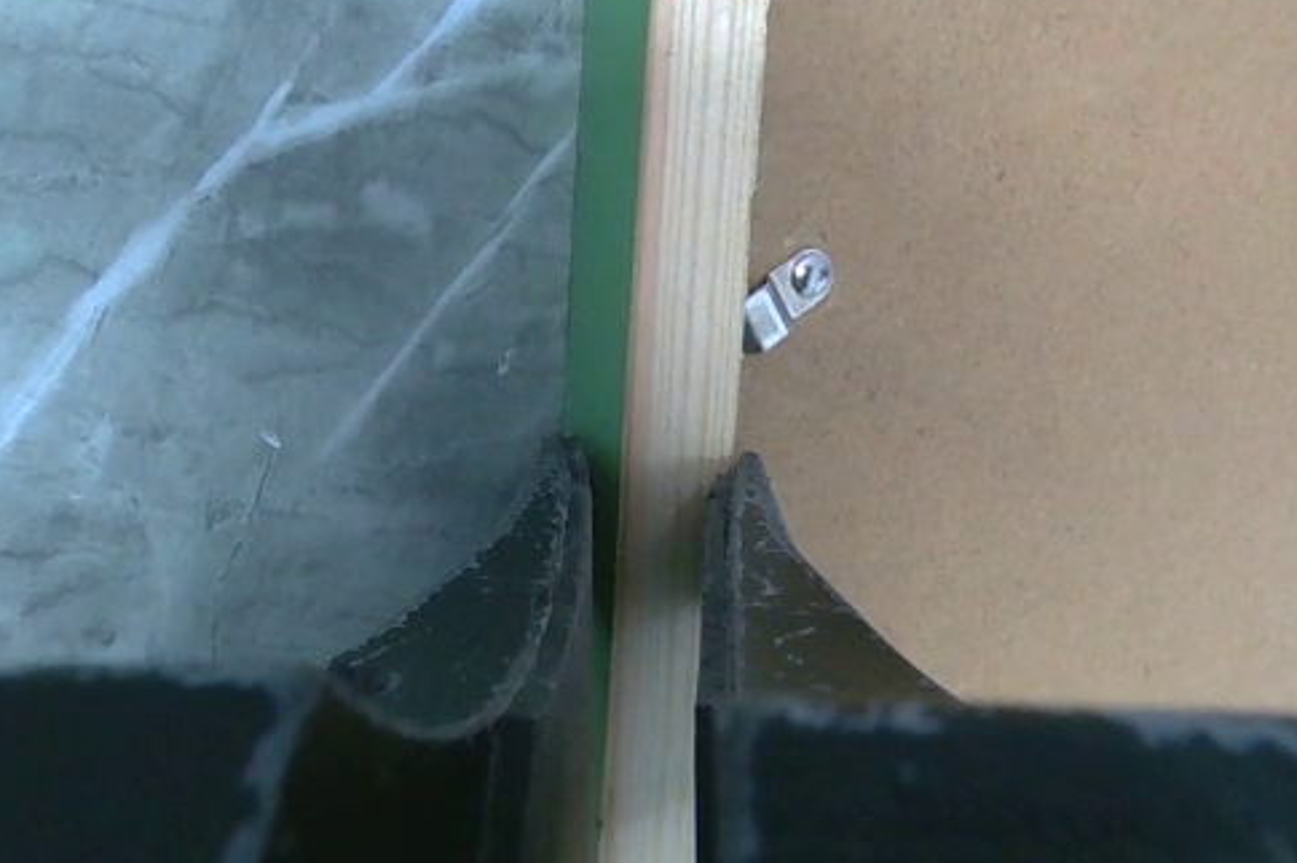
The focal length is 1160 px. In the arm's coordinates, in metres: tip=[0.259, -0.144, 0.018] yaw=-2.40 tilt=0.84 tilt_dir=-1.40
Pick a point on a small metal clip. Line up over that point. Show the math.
Small metal clip: pixel (797, 285)
Going straight down, the gripper lands at: (646, 454)
Error right in the picture ≈ 0.018 m
Error up in the picture ≈ 0.023 m
Picture right, in the arm's axes = (cos(yaw), sin(yaw)) = (cos(-2.40), sin(-2.40)) = (-0.737, -0.675)
Picture up, in the arm's axes = (-sin(yaw), cos(yaw)) = (0.675, -0.737)
Move = error right × picture right + error up × picture up = 0.018 × (-0.737, -0.675) + 0.023 × (0.675, -0.737) = (0.002, -0.029) m
New position = tip + move = (0.259, -0.144) + (0.002, -0.029) = (0.261, -0.173) m
Distance to move = √(0.002² + (-0.029)²) = 0.029 m
Lined up before the move (within 0.02 m)? 0.029 ≥ 0.02, so no
